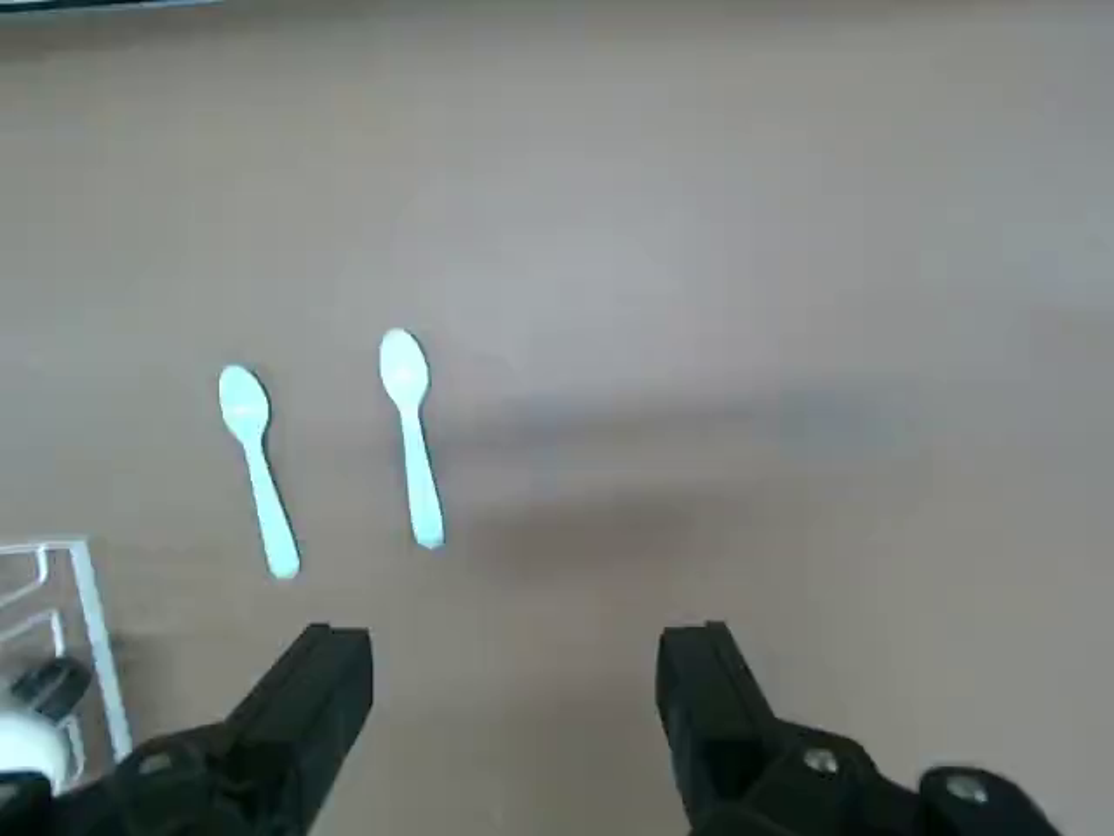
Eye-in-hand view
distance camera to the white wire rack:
501 millimeters
